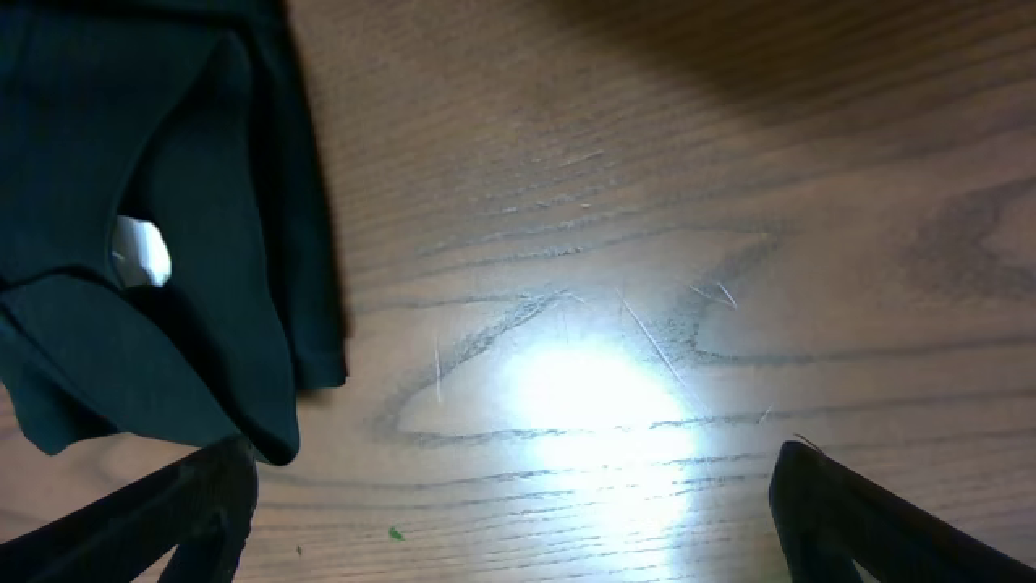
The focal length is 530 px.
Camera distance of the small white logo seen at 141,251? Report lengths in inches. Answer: 7.8 in, roughly.
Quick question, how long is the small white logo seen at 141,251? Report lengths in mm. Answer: I'd say 27 mm.
